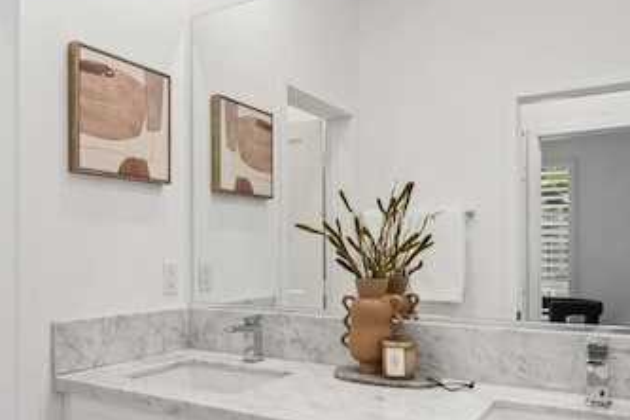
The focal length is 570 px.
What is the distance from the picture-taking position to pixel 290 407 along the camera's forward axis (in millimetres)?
1247

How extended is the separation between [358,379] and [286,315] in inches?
17.0

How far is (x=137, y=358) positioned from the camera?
180 cm

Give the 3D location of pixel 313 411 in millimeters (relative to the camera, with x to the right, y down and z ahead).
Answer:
(-5, 444, 1216)

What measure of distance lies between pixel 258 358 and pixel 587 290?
990 millimetres

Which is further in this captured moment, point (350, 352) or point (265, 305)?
point (265, 305)

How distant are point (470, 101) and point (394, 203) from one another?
1.14 ft

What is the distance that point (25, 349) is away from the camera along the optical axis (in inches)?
58.6

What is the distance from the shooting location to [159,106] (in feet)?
6.50

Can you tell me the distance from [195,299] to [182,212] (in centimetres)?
32

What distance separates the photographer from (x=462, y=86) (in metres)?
1.67

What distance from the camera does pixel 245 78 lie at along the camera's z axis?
208cm

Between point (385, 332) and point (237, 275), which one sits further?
point (237, 275)

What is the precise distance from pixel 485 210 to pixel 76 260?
3.87 feet

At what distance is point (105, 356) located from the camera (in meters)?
1.69

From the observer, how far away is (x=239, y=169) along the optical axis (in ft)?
6.76

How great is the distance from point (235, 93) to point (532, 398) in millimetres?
1389

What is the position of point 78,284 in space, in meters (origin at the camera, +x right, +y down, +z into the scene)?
(-0.70, 0.22, 1.66)

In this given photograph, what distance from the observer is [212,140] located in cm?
209

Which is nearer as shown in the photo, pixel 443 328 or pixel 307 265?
pixel 443 328

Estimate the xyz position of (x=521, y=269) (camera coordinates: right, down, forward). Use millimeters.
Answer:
(550, 165, 1545)
